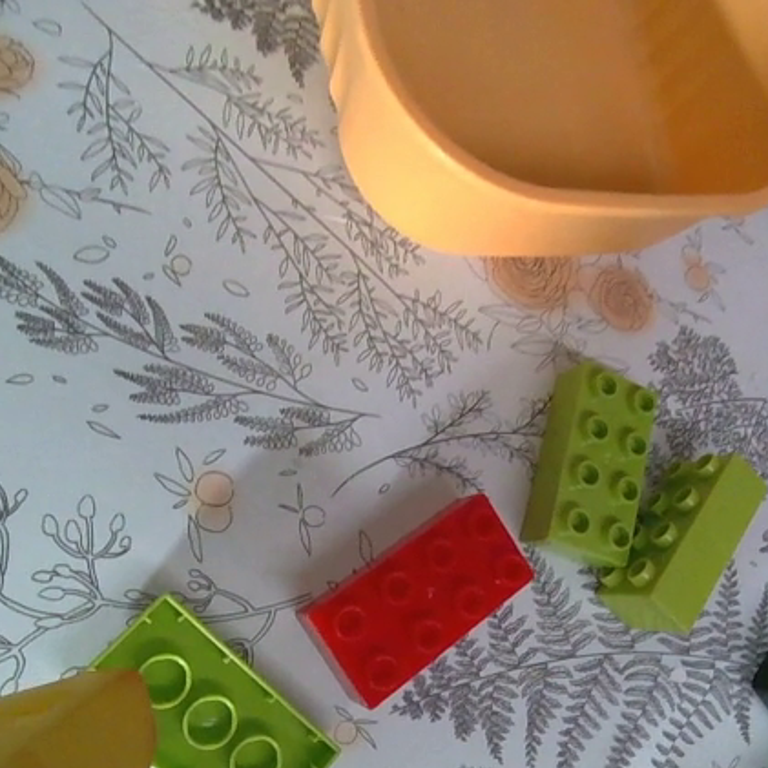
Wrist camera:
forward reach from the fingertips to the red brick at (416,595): 91 mm
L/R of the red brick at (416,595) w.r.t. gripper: left
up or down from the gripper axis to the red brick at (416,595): down
